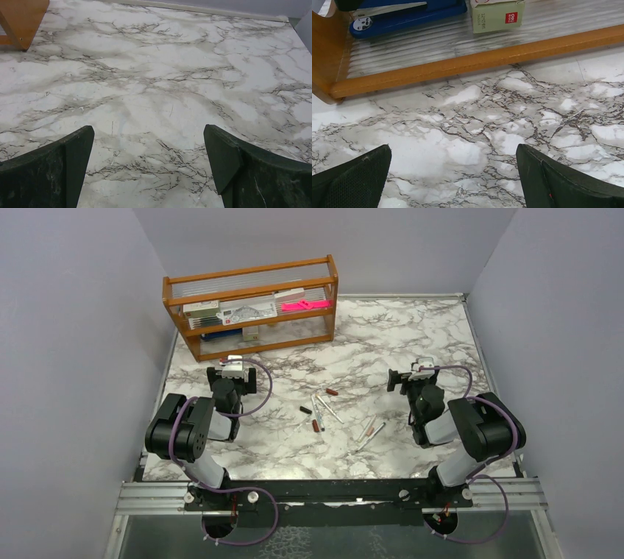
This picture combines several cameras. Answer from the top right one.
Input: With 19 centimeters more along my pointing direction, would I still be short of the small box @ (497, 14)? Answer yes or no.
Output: no
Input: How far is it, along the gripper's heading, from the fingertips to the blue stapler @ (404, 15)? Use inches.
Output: The axial distance from the jaws to the blue stapler @ (404, 15) is 7.7 inches.
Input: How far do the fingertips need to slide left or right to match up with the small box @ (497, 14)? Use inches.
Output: The lateral offset of the small box @ (497, 14) from the gripper fingertips is 1.7 inches right.
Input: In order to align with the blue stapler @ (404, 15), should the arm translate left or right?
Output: Relative to the end effector, the blue stapler @ (404, 15) falls on the left.
